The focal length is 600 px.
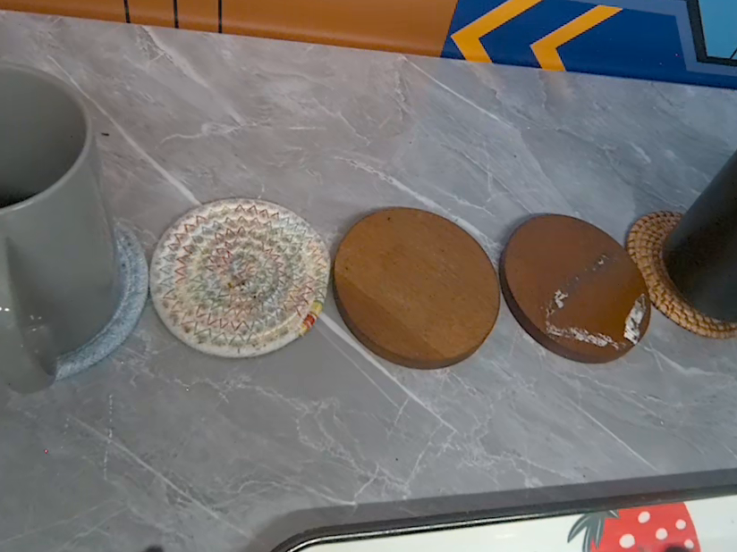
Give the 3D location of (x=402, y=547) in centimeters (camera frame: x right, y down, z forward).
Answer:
(1.8, 12.3, 29.8)

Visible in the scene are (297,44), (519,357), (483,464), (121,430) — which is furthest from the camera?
(297,44)

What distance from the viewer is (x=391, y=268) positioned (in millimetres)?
386

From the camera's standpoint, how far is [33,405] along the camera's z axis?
317mm

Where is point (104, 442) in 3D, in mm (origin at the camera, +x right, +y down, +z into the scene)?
(-129, 76, 314)

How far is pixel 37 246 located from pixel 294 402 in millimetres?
149

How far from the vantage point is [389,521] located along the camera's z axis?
11.73 inches

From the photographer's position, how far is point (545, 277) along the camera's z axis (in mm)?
405

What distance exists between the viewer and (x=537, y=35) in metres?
0.561

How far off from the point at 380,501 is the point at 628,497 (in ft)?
0.449

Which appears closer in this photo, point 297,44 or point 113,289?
point 113,289

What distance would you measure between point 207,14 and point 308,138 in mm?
157

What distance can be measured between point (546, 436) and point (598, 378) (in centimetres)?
5.8

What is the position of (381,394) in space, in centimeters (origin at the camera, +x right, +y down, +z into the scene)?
(0.9, 6.3, 35.2)

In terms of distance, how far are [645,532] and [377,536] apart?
0.152m

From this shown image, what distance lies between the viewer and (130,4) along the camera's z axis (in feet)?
1.638

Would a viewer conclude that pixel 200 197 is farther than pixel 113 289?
Yes

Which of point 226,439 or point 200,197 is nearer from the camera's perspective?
point 226,439

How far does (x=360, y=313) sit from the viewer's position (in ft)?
1.195

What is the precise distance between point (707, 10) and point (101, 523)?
0.637m

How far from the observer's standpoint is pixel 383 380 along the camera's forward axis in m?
0.357

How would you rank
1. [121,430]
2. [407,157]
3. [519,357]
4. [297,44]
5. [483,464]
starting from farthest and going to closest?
[297,44] > [407,157] > [519,357] > [483,464] > [121,430]

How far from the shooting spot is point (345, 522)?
1.025 feet
